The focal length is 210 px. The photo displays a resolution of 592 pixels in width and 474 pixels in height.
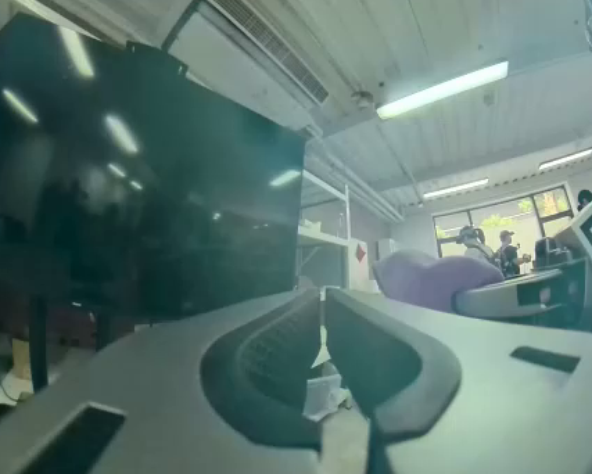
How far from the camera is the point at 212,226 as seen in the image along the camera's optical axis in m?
0.665

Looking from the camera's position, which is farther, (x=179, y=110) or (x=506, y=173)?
(x=506, y=173)

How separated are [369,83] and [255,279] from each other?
2.182 metres

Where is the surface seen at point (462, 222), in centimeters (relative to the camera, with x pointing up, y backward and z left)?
(17.8, -434.8, -417.3)

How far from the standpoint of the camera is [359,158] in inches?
122.42

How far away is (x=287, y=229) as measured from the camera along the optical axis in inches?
32.92

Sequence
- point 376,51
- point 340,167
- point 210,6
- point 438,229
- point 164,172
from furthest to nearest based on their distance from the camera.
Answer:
point 438,229 → point 340,167 → point 376,51 → point 210,6 → point 164,172

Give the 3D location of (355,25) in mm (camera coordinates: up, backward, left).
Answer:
(1734, -1125, -457)

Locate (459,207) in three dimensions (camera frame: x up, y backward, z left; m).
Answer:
(0.564, -4.239, -4.034)

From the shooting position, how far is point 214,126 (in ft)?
2.140

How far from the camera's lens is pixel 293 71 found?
140.1cm

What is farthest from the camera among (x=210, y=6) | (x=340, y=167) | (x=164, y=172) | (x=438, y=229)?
(x=438, y=229)

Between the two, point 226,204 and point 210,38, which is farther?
point 210,38

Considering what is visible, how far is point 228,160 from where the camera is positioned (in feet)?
2.258

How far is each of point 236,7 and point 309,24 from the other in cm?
64.6

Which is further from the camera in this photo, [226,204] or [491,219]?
[491,219]

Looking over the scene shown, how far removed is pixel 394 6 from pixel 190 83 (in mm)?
1728

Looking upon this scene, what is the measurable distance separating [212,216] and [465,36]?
2484 mm

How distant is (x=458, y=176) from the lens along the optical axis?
343.0 cm

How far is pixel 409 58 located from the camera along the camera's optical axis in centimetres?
134.2

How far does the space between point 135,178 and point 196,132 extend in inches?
9.65

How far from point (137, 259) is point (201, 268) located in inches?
7.33

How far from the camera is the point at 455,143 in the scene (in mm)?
2529
